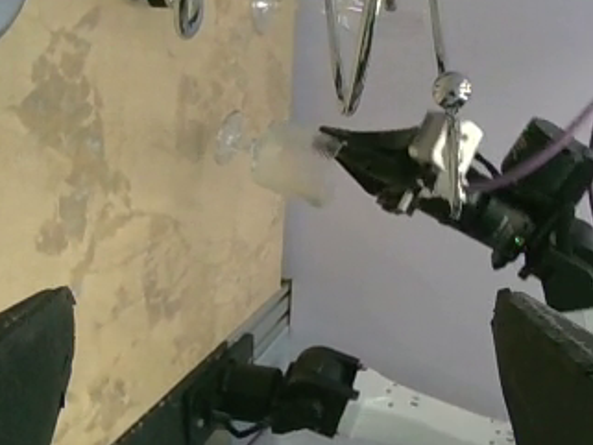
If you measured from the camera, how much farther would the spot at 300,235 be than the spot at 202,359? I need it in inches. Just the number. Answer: 11.7
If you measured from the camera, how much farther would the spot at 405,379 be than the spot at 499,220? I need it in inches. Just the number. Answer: 17.9
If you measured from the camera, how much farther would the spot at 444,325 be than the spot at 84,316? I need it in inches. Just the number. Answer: 20.2
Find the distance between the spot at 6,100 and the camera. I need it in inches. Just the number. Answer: 16.3
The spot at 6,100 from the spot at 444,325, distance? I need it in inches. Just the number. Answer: 30.0
